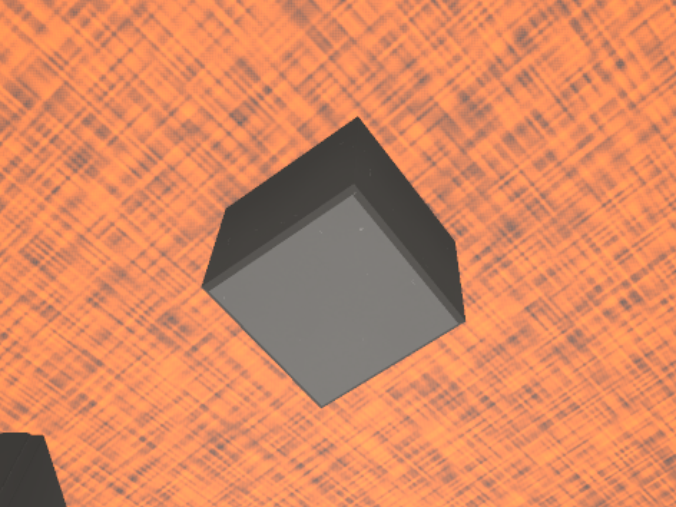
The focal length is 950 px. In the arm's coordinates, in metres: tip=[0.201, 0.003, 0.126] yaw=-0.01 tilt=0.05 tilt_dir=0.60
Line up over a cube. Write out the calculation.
Cube: at (337, 267)
Where the gripper would land: (375, 275)
Gap right in the image ≈ -0.007 m
Gap up in the image ≈ 0.003 m
Image right, in the arm's axes = (cos(yaw), sin(yaw)) = (cos(-0.01), sin(-0.01)) = (1.000, -0.010)
Image up, in the arm's axes = (-sin(yaw), cos(yaw)) = (0.010, 1.000)
Move = gap right · image right + gap up · image up = -0.007 · (1.000, -0.010) + 0.003 · (0.010, 1.000) = (-0.007, 0.003) m
Target = tip + move = (0.201, 0.003) + (-0.007, 0.003) = (0.194, 0.006) m
Length of the move = √((-0.007)² + 0.003²) = 0.008 m
Lined up to begin with (within 0.02 m)? 0.008 < 0.02, so yes
